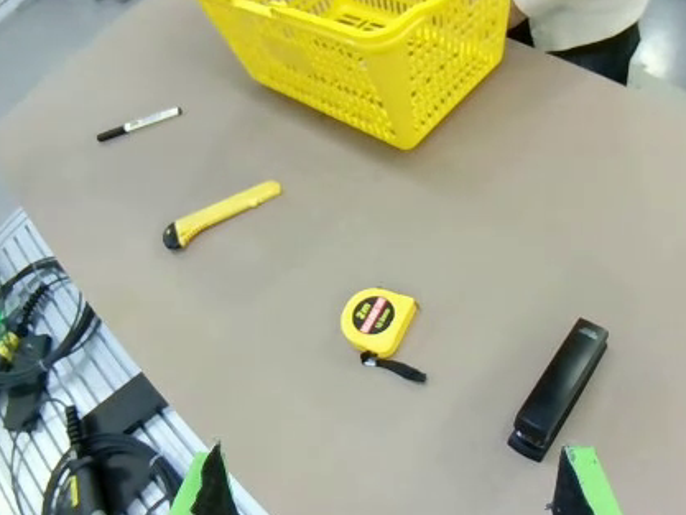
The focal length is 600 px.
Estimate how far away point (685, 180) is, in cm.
56.2
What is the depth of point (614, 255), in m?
0.537
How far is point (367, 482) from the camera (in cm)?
47.6
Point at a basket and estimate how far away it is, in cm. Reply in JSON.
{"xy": [338, 35], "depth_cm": 48.8}
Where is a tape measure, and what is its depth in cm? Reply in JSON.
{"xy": [377, 315], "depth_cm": 53.1}
